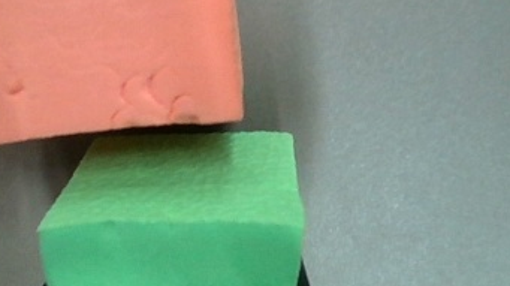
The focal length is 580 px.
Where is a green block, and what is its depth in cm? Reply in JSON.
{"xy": [172, 237], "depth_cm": 11.5}
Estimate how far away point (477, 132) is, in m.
0.18
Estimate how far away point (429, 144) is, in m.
0.19
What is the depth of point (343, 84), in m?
0.18
